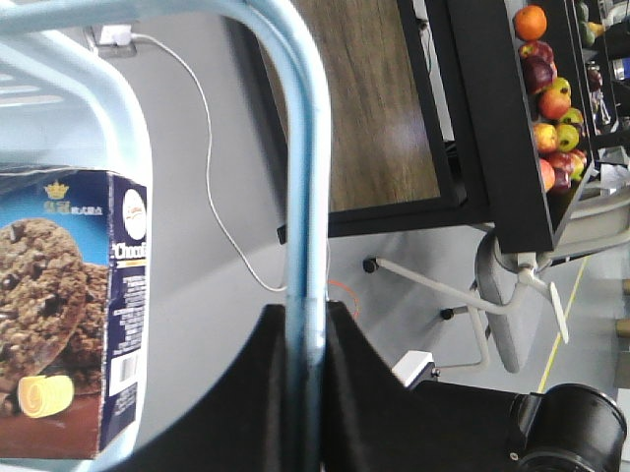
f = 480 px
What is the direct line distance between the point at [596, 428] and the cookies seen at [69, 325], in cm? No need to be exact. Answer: 40 cm.
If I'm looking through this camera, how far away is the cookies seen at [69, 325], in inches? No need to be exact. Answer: 8 in.
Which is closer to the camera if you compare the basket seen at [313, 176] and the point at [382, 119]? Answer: The basket seen at [313, 176].
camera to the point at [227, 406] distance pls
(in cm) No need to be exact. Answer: 7 cm.
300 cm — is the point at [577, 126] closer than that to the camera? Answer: Yes.
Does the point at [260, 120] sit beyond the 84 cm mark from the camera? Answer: Yes.
